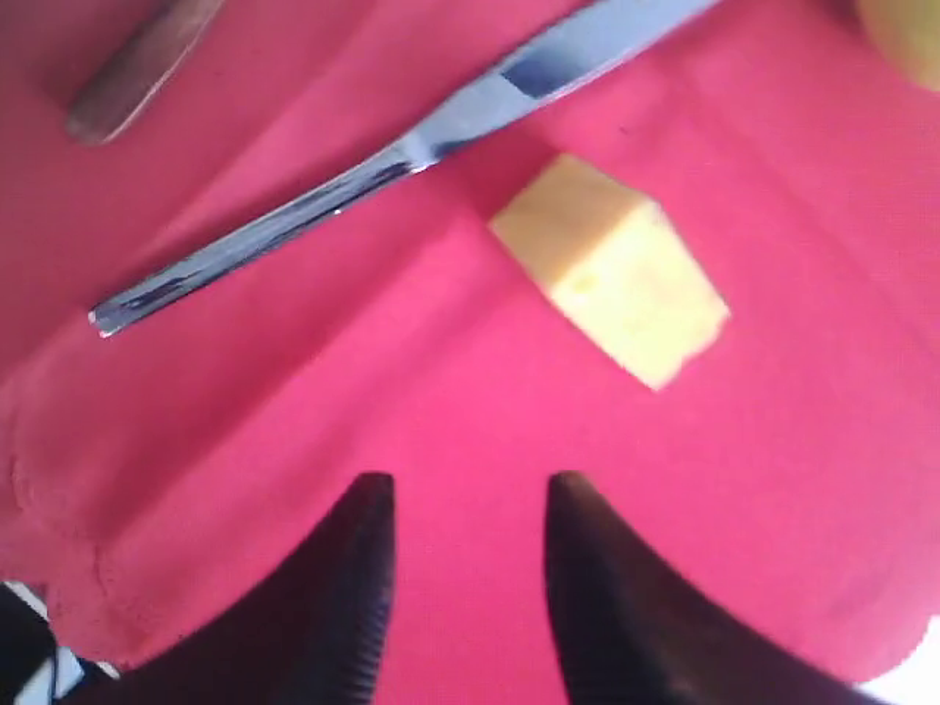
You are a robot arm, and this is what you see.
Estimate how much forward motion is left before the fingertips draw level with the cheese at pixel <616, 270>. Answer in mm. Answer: 72mm more.
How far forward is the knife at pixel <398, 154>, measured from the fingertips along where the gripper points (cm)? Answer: 11.5cm in the pointing direction.
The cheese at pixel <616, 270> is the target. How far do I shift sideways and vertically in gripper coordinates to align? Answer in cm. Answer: Move 3.6cm to the right and 2.3cm up.
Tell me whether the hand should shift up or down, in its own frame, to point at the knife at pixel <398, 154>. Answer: You'd move up.
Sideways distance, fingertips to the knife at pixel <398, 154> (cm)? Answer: 2.0cm to the left, roughly.
